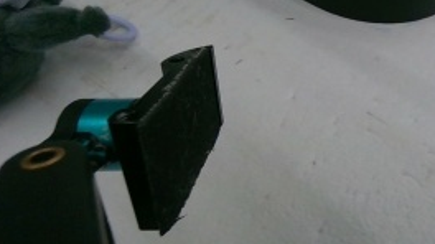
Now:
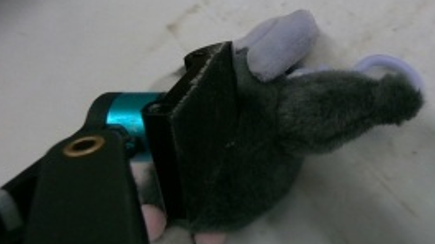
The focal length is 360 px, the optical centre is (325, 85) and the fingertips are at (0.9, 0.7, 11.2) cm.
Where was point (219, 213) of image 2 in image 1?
out of view
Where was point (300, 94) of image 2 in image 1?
[25, 13]
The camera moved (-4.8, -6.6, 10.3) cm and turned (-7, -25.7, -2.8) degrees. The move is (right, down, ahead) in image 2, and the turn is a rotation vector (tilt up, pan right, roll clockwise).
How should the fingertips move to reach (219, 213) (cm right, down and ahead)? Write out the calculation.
In image 1: out of view, so can't triangulate
Depth by eye ≈ 11.3 cm
Right of the camera = (x − centre x) × depth / focal length = (219 − 325) × 11.3 / 360 = -3.3 cm
Down from the camera = (y − centre y) × depth / focal length = (213 − 85) × 11.3 / 360 = 4.0 cm
Offset = (right, down, depth) − fingertips = (-3.3, 4.0, 11.3) − (0.9, 0.7, 11.2) = (-4.2, 3.3, 0.1) cm
Between the fingers? no
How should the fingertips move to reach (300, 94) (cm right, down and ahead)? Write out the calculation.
In image 1: (25, 13)
Lens distortion: small
Corrected for the turn = (25, 13) rotated by (7, 25.7, 2.8) degrees = (234, -23)
Parallax in y = -23 − 94 = -117 px
Pixels from centre = -23 − 85 = -108 px
Depth = (focal length × move down − pixels from centre × move ahead) / parallax = (360 × (-6.6) − (-108) × 10.3) / (-117) = (-2376 − (-1112.4)) / (-117) = -1263.6 / (-117) = 10.8 cm
Right of the camera = (x − centre x) × depth / focal length = (300 − 325) × 10.8 / 360 = -0.8 cm
Down from the camera = (y − centre y) × depth / focal length = (94 − 85) × 10.8 / 360 = 0.3 cm
Offset = (right, down, depth) − fingertips = (-0.8, 0.3, 10.8) − (0.9, 0.7, 11.2) = (-1.7, -0.4, -0.4) cm
Between the fingers? yes
